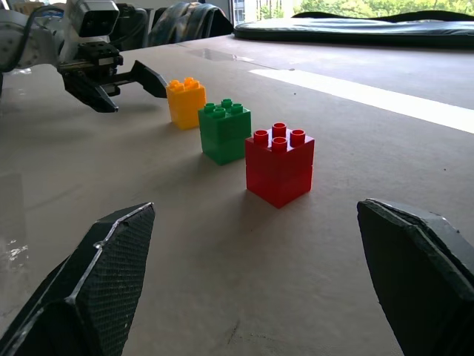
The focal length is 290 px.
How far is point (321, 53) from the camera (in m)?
0.523
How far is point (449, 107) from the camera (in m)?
0.279
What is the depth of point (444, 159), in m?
0.208
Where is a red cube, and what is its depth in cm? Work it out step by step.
Location: (280, 166)
Opposite edges: (246, 165), (312, 165)
Size in the image = 312 - 246 = 66 px
Actual size ≈ 4.2 cm
Depth = focal length * actual size / size in the image = 290 * 4.2 / 66 = 18.5 cm
